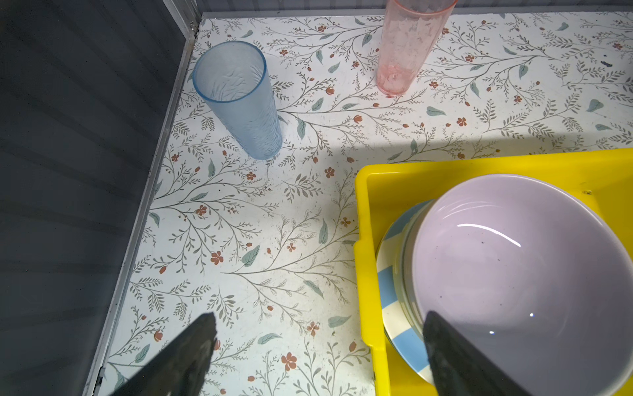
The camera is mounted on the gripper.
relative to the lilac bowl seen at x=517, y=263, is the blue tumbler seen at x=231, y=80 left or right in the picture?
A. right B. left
B. left
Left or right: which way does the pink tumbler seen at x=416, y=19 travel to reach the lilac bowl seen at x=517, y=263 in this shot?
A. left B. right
B. right
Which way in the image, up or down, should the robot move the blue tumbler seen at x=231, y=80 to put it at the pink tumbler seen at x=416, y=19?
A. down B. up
B. up
